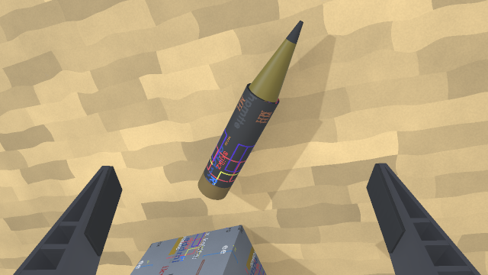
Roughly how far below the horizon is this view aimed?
62°

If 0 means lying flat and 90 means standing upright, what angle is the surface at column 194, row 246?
90°

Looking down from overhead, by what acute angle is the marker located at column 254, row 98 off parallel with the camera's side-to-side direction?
64°

